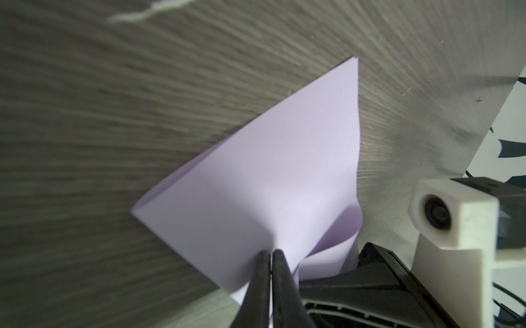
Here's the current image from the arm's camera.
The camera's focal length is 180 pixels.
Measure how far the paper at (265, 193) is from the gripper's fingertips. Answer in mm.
Roughly 41 mm.
